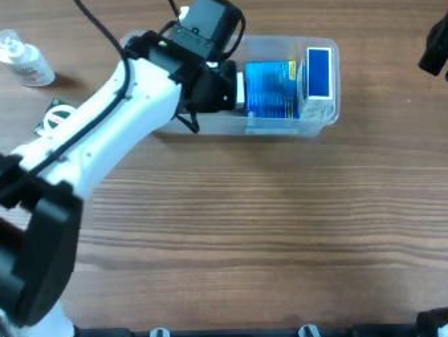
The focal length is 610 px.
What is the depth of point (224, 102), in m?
0.772
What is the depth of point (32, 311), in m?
0.456
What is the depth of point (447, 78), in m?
0.531
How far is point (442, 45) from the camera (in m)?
0.540
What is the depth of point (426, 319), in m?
0.710
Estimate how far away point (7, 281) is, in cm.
45.9
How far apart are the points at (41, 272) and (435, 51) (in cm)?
38.4
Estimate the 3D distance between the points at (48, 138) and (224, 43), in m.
0.267
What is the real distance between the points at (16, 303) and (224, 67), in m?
0.412
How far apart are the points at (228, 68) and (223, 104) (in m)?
0.046
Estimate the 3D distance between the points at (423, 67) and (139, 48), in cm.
26.8
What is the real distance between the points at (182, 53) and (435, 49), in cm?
23.8
